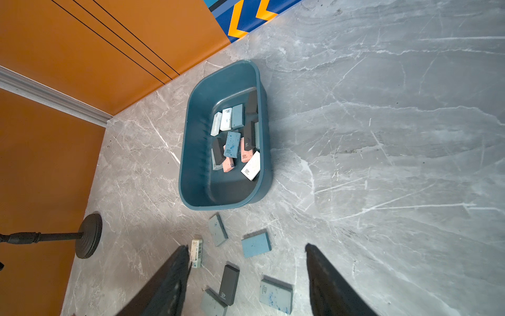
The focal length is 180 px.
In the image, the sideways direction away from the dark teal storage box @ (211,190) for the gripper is right.
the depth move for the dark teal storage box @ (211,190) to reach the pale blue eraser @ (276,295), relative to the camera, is closer
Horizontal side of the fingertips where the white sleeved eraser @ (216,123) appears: left
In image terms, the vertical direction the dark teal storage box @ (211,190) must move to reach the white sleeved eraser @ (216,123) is up.
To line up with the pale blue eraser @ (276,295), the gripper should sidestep right.
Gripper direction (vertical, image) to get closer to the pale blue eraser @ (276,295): down.
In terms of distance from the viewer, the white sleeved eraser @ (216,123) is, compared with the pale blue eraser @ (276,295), farther.
